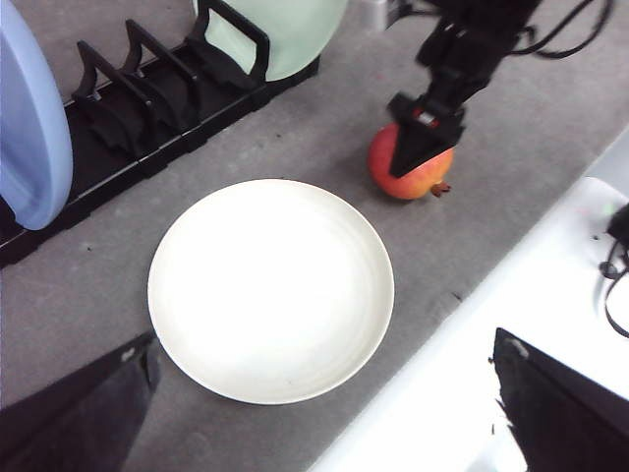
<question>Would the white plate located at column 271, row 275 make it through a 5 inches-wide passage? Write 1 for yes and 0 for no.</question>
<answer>0</answer>
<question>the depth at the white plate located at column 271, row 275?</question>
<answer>approx. 399 millimetres</answer>
